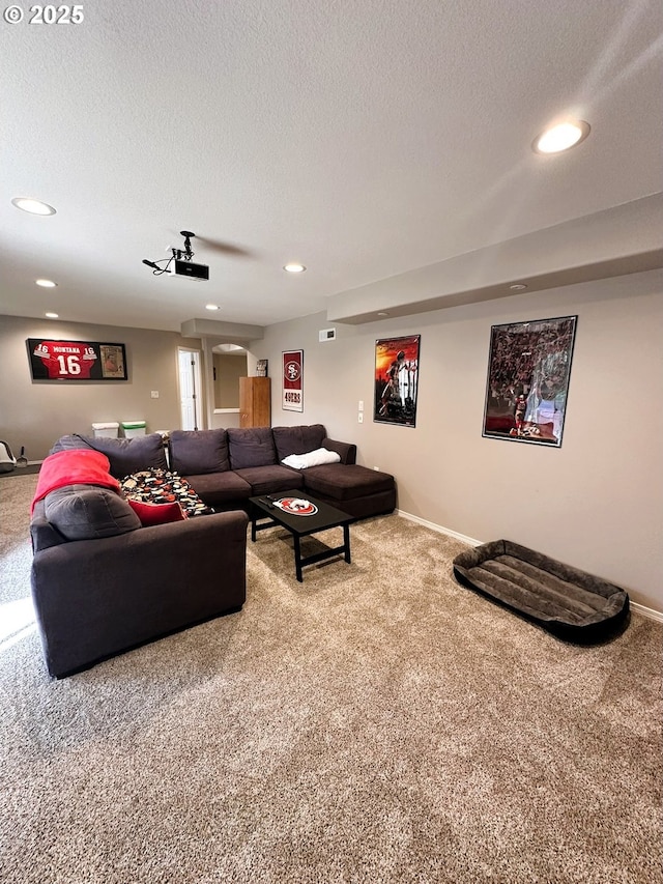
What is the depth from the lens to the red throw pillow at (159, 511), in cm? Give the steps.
Edges: (134, 512), (184, 515)
Real size across the line of sight ≈ 30.2 cm
Size in pixels = √((184 − 134)² + (515 − 512)²) = 50 px
Focal length ≈ 350 px
Distance = focal length × real size / size in pixels = 350 × 30.2 / 50 = 211.4 cm
